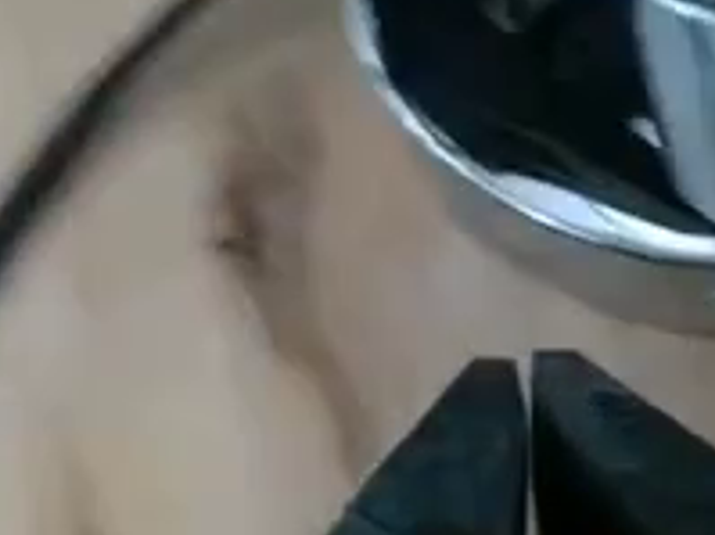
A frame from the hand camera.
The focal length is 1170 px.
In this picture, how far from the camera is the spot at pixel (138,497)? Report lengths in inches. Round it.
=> 5
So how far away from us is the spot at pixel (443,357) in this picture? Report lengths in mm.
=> 132
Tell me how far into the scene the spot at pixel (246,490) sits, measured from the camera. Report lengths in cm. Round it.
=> 13
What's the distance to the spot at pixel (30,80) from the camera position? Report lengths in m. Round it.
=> 0.18
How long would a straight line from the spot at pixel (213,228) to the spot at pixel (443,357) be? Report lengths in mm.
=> 37
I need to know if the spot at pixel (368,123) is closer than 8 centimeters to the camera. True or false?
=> False.
